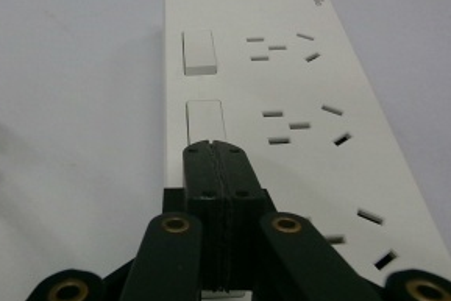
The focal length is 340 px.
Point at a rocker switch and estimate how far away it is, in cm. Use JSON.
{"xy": [205, 123], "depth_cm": 12.9}
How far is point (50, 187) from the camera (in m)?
0.144
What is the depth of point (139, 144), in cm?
15.5
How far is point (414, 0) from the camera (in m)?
0.207
